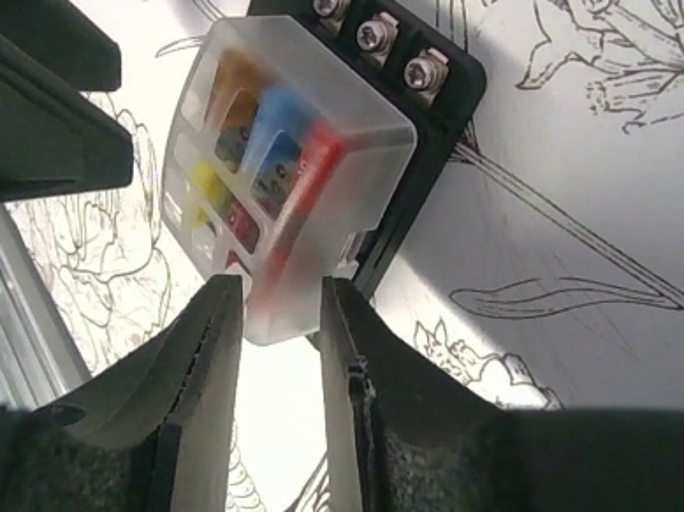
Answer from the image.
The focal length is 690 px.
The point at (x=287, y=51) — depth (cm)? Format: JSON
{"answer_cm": 14.5}
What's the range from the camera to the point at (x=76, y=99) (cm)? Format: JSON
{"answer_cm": 14.5}
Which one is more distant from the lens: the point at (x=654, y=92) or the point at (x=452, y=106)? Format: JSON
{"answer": "point at (x=452, y=106)"}
